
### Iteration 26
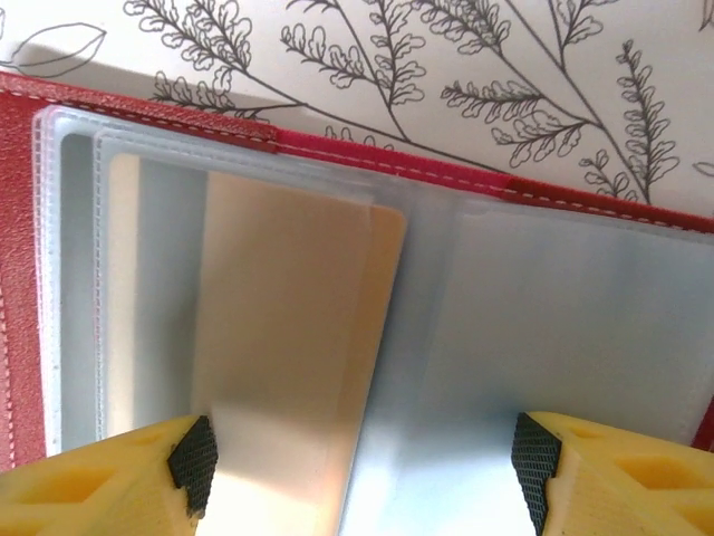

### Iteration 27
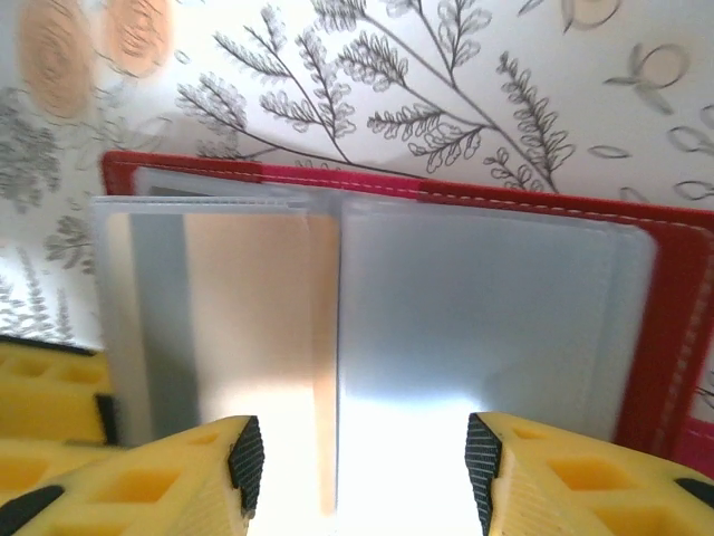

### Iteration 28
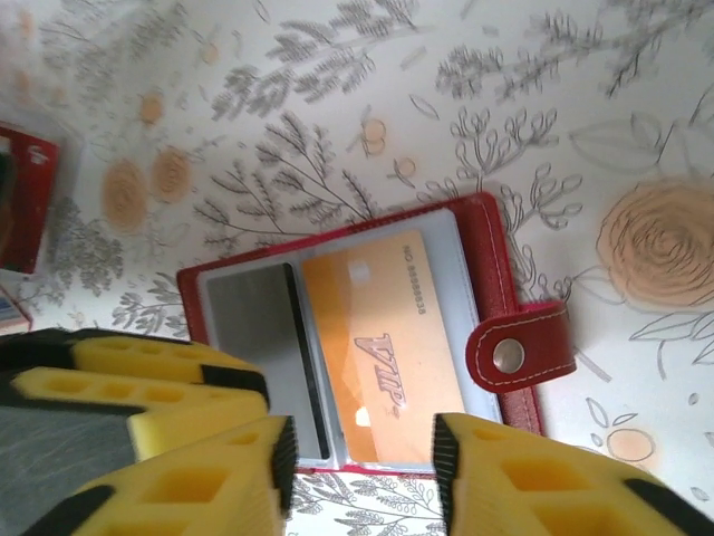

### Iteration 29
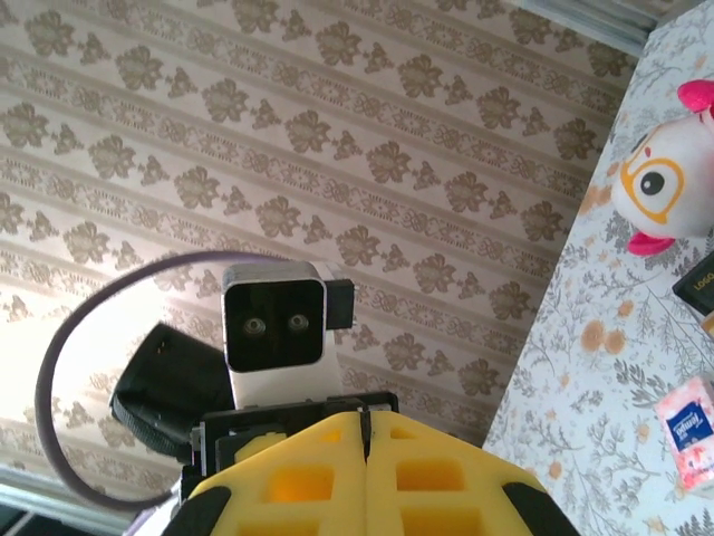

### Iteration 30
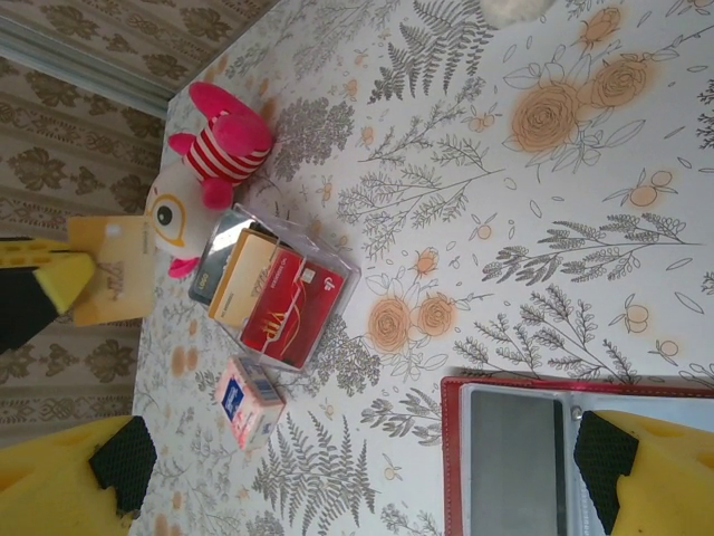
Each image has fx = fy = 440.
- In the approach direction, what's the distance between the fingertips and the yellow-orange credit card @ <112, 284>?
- About 20.4 cm.
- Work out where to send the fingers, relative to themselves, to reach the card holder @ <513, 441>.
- 8.4 cm to the right, 11.5 cm down, 10.5 cm forward.
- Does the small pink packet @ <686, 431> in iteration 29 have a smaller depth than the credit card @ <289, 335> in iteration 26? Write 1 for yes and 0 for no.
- 0
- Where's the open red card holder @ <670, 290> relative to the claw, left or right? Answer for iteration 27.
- Right.
